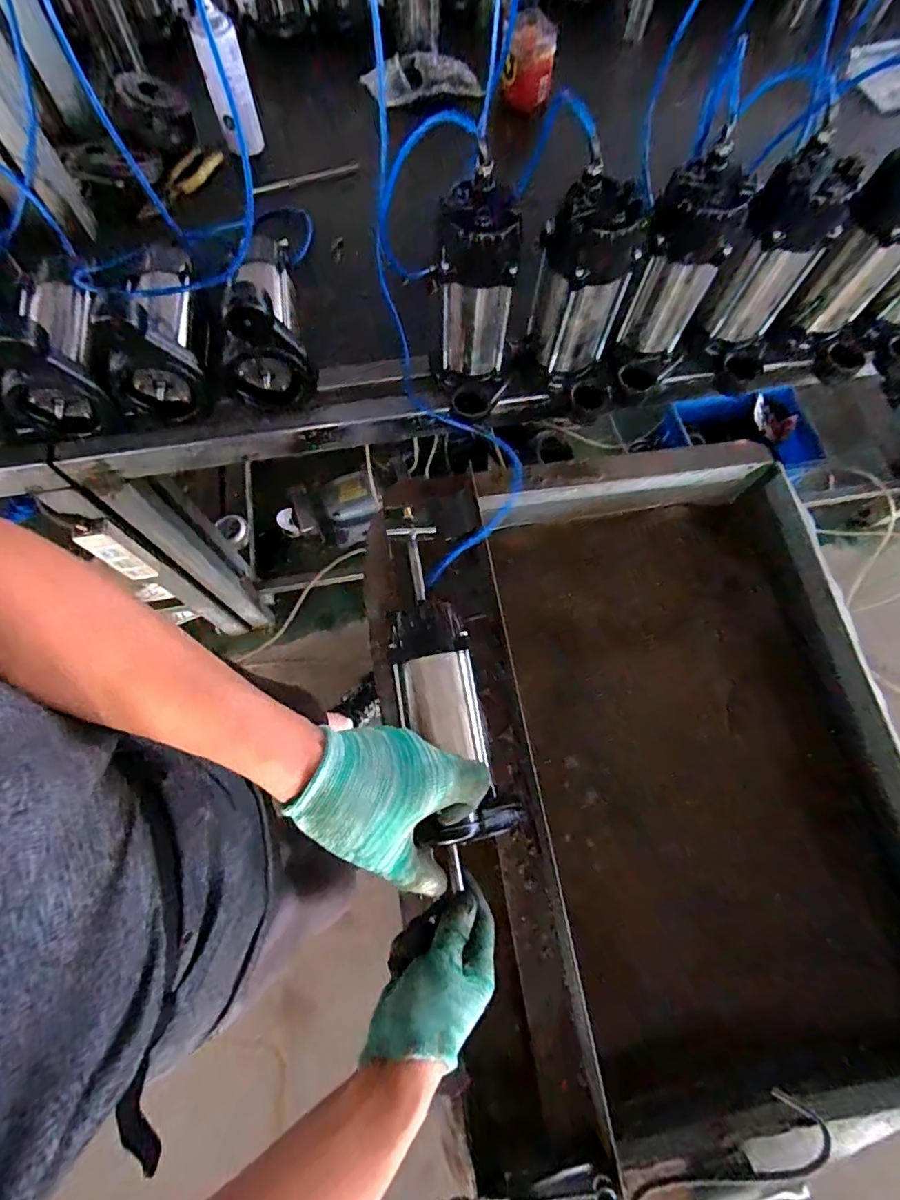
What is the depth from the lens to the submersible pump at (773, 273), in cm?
67.3
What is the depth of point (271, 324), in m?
0.63
